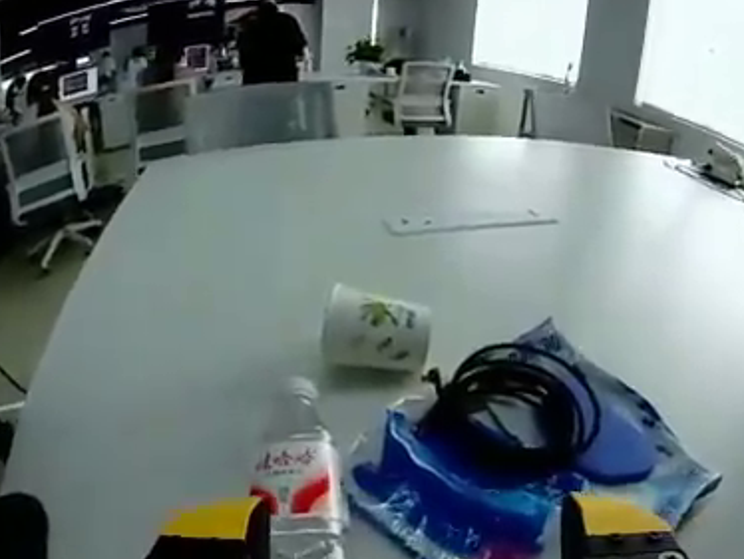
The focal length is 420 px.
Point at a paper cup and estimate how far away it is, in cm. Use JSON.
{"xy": [371, 331], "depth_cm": 31.5}
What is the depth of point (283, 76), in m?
2.272
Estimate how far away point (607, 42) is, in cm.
244.1
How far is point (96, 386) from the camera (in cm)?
29.2
